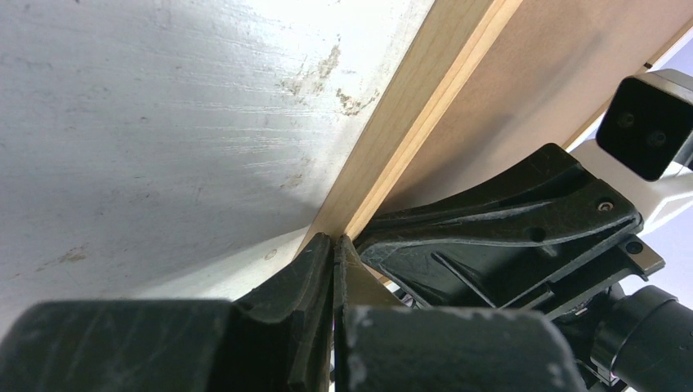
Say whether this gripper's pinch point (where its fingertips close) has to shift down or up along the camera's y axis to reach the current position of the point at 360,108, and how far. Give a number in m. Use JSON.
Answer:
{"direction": "up", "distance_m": 0.046}

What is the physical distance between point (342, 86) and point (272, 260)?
8.9 centimetres

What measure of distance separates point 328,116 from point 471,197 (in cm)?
10.5

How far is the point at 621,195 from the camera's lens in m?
0.161

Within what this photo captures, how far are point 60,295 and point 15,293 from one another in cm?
1.0

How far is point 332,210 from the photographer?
14.5cm

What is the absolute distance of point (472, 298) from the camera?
0.599 feet

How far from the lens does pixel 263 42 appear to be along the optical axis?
0.071 meters

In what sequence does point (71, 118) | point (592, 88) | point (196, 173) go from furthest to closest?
point (592, 88)
point (196, 173)
point (71, 118)

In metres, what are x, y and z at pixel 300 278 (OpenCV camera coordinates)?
(-0.012, 0.021, 0.094)

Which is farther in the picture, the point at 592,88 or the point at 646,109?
the point at 592,88

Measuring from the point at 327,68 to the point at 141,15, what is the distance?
0.145 ft

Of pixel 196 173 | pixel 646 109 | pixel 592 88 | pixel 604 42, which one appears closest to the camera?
pixel 196 173

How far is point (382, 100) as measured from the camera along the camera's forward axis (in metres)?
0.117

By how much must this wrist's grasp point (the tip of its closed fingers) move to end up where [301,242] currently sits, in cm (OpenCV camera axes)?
(-1.5, 0.2, 1.3)

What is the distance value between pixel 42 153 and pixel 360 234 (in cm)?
12.2

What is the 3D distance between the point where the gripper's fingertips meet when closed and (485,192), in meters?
0.086

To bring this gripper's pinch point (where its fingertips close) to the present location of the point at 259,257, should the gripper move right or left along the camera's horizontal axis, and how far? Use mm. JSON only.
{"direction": "left", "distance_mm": 30}

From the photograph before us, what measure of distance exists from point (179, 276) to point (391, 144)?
84 millimetres

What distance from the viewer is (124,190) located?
77 millimetres

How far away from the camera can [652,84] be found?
16.6 centimetres

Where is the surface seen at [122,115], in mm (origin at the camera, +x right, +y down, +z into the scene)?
(-41, -16, 64)

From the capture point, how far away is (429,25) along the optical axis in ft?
0.332

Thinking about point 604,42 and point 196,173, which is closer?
point 196,173

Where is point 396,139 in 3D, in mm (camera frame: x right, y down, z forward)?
(17, -21, 118)

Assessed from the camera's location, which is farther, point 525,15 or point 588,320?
point 588,320

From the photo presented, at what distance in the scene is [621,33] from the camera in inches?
9.36
